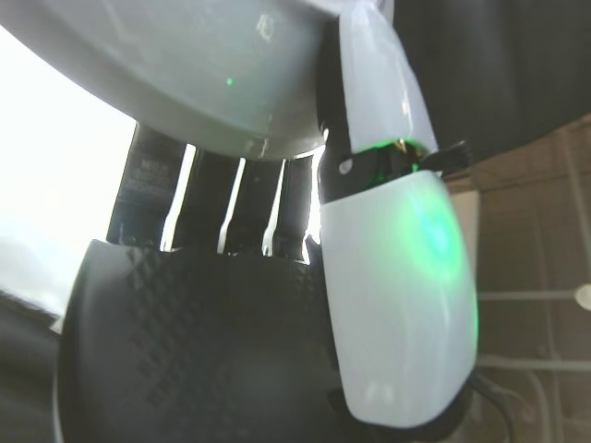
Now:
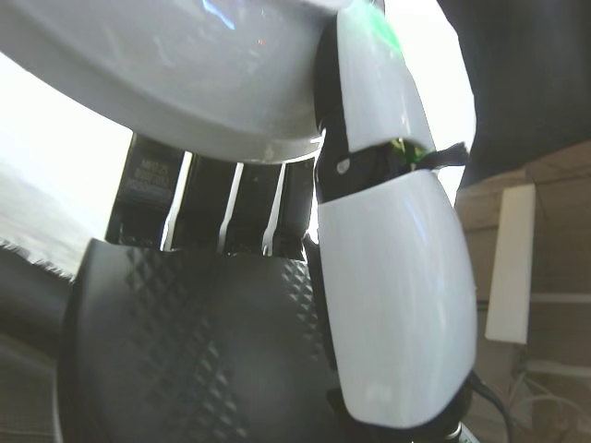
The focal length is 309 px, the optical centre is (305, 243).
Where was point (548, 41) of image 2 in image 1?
[479, 53]
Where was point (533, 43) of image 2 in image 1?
[465, 55]
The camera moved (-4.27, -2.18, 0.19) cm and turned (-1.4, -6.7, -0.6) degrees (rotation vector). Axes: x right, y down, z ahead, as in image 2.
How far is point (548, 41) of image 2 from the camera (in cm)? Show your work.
In image 1: (479, 53)
Lens distortion: too large to triangulate
Depth ≈ 72.6 cm
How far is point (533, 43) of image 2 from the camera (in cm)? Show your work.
In image 1: (465, 55)
Lens distortion: too large to triangulate
Depth ≈ 73.8 cm
